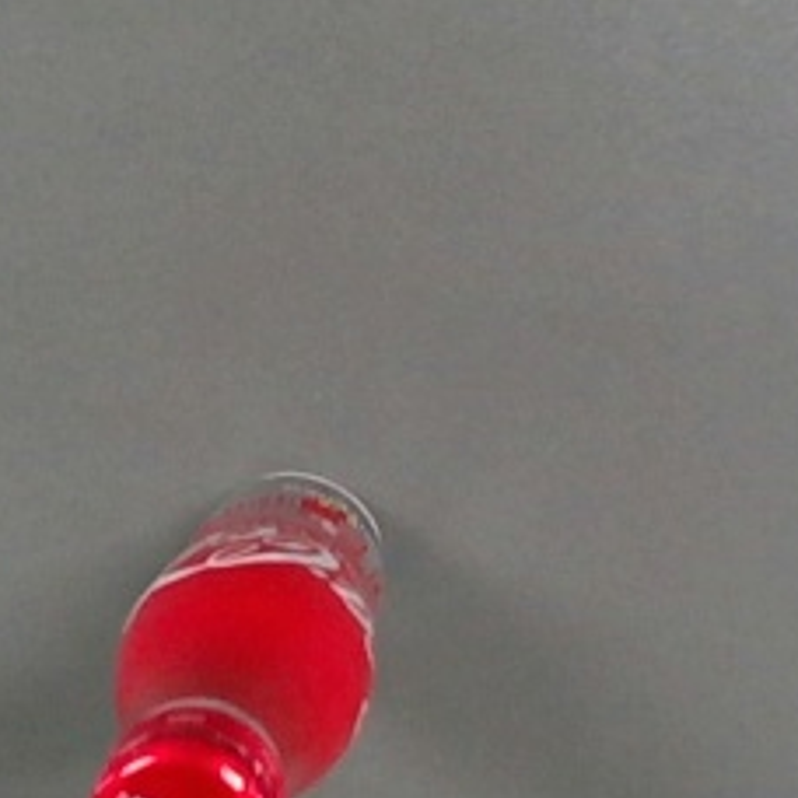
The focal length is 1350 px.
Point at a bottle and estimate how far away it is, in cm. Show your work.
Position in the image: (243, 666)
Edges: (118, 670), (358, 718)
Span in the image = sqrt((358 - 118)^2 + (718 - 670)^2) = 245 px
True span ≈ 4.9 cm
Depth = focal length * true span / span in the image = 1350 * 4.9 / 245 = 27.0 cm
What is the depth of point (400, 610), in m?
0.386
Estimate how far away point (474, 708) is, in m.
0.390
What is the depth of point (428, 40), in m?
0.368
